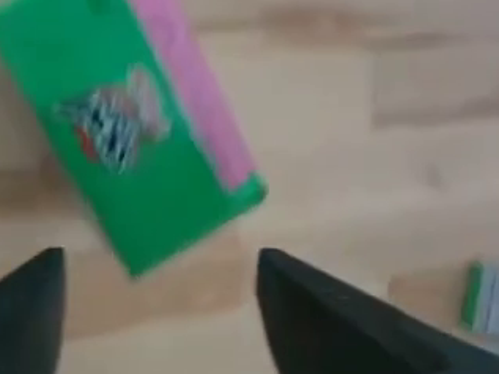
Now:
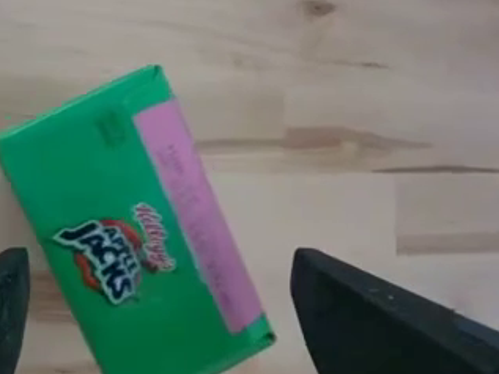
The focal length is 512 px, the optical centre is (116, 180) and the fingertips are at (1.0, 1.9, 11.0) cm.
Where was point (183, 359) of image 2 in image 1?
[182, 220]
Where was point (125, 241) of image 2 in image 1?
[121, 109]
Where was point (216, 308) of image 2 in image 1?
[211, 172]
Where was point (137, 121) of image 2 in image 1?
out of view
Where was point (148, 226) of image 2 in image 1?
[143, 92]
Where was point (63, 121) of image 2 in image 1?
out of view
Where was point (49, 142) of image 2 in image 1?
[39, 13]
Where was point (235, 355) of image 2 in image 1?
[229, 214]
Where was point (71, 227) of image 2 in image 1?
[69, 98]
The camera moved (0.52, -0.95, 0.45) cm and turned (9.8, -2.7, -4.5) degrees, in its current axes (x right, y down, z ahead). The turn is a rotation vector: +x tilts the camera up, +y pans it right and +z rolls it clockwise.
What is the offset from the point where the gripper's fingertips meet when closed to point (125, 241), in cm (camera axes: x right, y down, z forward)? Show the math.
Match in image 1: (121, 109)
Lens distortion: small
Corrected for the turn = (121, 109) rotated by (-9.8, 2.7, 4.5) degrees = (147, 198)
Shift in y = 198 - 241 = -43 px
Pixels from centre = 198 - 180 = 18 px
Depth = (focal length * move down - pixels from centre * move ahead) / shift = (512 * (-0.95) - 18 * 0.45) / (-43) = (-486.4 - 8.1) / (-43) = -494.5 / (-43) = 11.5 cm
Right of the camera = (x - centre x) * depth / focal length = (125 - 116) * 11.5 / 512 = 0.2 cm
Down from the camera = (y - centre y) * depth / focal length = (241 - 180) * 11.5 / 512 = 1.4 cm
Offset = (right, down, depth) - fingertips = (0.2, 1.4, 11.5) - (1.0, 1.9, 11.0) = (-0.8, -0.5, 0.5) cm
Between the fingers? maybe
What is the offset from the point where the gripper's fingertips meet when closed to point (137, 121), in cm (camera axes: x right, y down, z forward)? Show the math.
Match in image 1: out of view, so can't triangulate
Estimated depth ~ 11.3 cm
Right of the camera = (x - centre x) * depth / focal length = (137 - 116) * 11.3 / 512 = 0.5 cm
Down from the camera = (y - centre y) * depth / focal length = (121 - 180) * 11.3 / 512 = -1.3 cm
Offset = (right, down, depth) - fingertips = (0.5, -1.3, 11.3) - (1.0, 1.9, 11.0) = (-0.5, -3.2, 0.3) cm
Between the fingers? no
